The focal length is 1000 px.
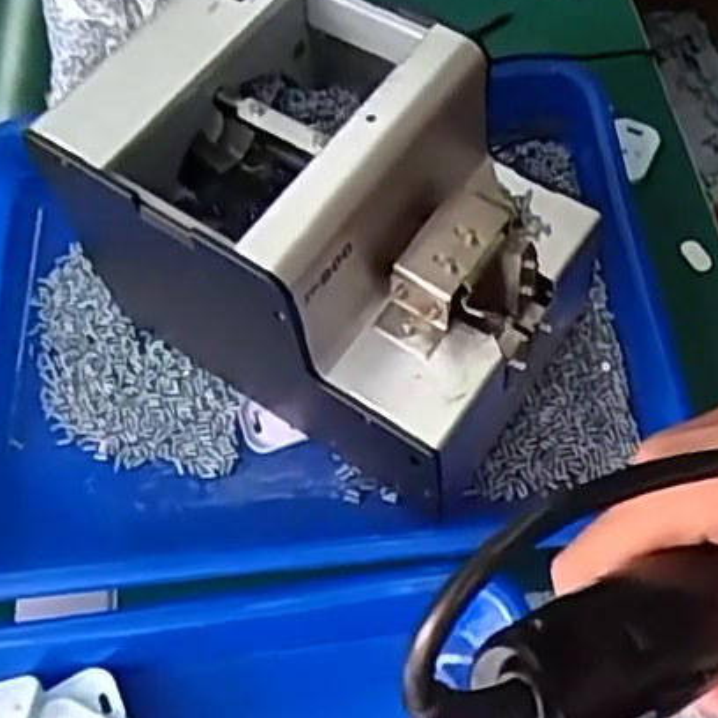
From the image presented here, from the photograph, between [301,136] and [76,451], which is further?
[76,451]

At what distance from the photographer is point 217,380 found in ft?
1.514

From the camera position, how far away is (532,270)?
0.379 meters

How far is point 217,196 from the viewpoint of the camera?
1.448 feet

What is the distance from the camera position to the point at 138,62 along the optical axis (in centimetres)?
36.3

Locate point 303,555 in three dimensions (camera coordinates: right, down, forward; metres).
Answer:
(-0.021, 0.075, 0.405)

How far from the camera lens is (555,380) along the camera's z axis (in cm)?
45.2

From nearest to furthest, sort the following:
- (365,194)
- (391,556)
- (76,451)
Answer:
(365,194)
(391,556)
(76,451)

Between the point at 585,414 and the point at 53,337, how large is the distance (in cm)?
24.9

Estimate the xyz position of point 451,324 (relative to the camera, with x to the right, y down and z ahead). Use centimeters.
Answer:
(3.5, -1.4, 37.8)

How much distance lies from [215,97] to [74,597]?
201 mm

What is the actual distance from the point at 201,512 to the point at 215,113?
0.169 meters

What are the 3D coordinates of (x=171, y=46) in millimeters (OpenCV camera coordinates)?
(-70, -117, 363)

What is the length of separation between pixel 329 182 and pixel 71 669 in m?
0.218

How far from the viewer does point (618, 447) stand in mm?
441

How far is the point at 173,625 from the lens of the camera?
397mm

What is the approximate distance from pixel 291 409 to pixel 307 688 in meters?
0.112

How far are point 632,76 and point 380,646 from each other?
1.071 feet

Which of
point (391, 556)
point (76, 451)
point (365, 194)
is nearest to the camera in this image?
point (365, 194)

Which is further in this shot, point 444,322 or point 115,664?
point 115,664

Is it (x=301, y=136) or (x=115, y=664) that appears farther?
(x=115, y=664)

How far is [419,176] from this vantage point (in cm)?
37.3

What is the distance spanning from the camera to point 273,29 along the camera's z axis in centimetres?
38.3
